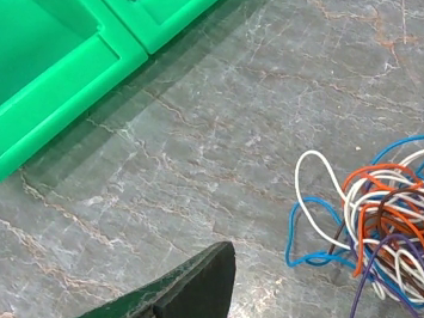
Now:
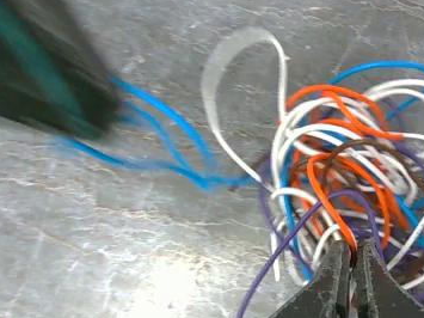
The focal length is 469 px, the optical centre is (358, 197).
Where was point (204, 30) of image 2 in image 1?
[304, 124]
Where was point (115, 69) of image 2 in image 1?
[240, 143]
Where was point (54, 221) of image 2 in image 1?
[181, 238]
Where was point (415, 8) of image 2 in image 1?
out of view
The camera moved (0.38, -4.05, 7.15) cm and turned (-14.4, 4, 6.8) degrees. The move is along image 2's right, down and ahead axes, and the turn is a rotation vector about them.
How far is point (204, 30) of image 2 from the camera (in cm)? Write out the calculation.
In image 1: (304, 124)
Lens distortion: small
Without the rotation = (304, 124) rotated by (14.4, -4, -6.8) degrees = (249, 4)
Disparity in x = 249 - 204 = 45 px
Pixels from centre = 249 - 358 = -109 px
Depth = (focal length × move right - pixels from centre × move ahead) / disparity = (469 × 0.38 - (-109) × 7.15) / 45 = (178.22 - (-779.35)) / 45 = 957.57 / 45 = 21.3 cm
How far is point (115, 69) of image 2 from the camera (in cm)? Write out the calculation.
In image 1: (240, 143)
Lens distortion: small
Without the rotation = (240, 143) rotated by (14.4, -4, -6.8) degrees = (183, 33)
Disparity in x = 183 - 115 = 68 px
Pixels from centre = 183 - 358 = -175 px
Depth = (focal length × move right - pixels from centre × move ahead) / disparity = (469 × 0.38 - (-175) × 7.15) / 68 = (178.22 - (-1251.25)) / 68 = 1429.47 / 68 = 21.0 cm
